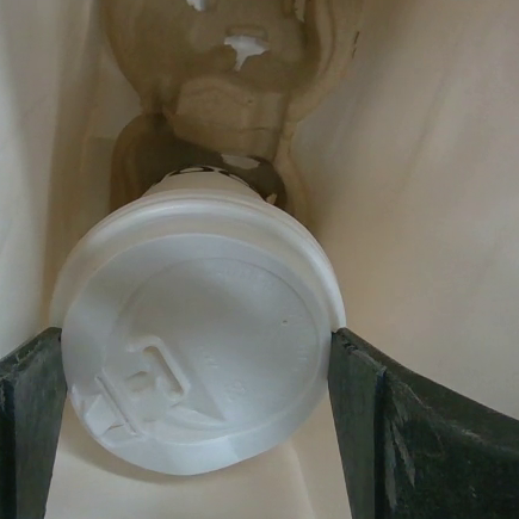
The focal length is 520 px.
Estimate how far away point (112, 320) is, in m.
0.140
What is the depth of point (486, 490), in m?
0.065
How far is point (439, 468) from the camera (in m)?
0.078
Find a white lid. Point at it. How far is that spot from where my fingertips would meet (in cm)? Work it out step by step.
Where the fingertips would meet: pixel (198, 339), depth ≈ 15.0 cm
White lid: pixel (196, 307), depth ≈ 14.1 cm
Ahead = object depth − fingertip depth = 14.1 − 15.0 = -0.9 cm
Right of the fingertips ≈ 0.0 cm
Down from the fingertips ≈ -1.0 cm
Total distance = √(ahead² + right² + down²) = √((-0.9)² + 0.0² + (-1.0)²) = 1.3 cm
